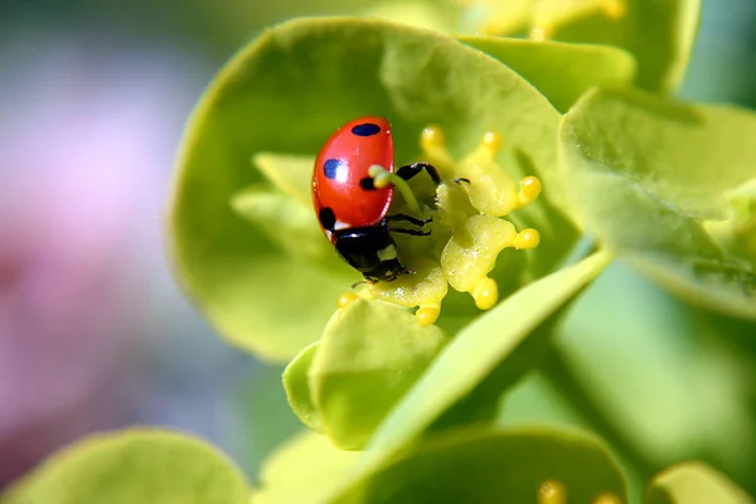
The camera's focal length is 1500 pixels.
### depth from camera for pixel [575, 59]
Looks like 6.0 cm.

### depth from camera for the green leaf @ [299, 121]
Looks like 6.7 cm.

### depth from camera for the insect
Looks like 6.4 cm.

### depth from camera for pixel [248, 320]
Looks like 7.1 cm.

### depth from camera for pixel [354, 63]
Looks like 6.3 cm.

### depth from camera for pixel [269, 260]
Looks like 7.2 cm.

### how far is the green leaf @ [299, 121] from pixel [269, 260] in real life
Just about 0.8 cm.

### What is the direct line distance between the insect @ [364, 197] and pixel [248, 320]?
roughly 1.1 cm

